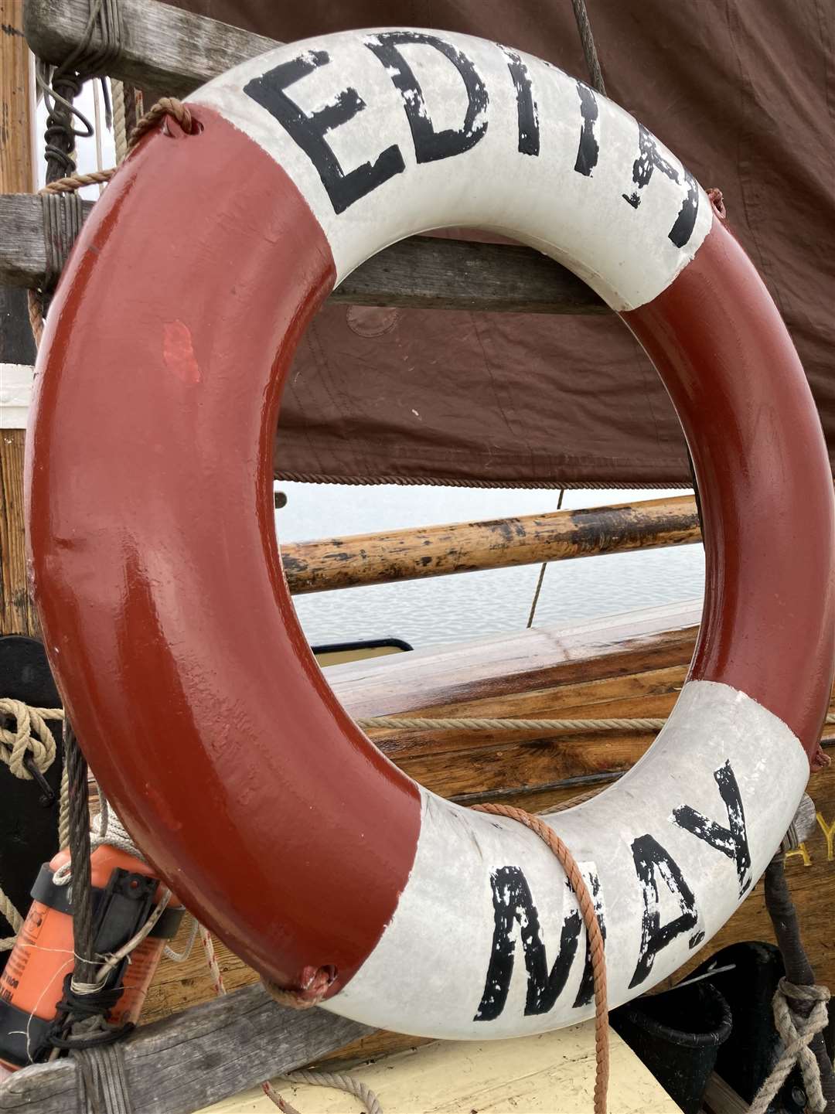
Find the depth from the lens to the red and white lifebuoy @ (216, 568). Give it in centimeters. 91.1 centimetres.
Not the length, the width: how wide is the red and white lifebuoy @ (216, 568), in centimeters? 73.0 centimetres.
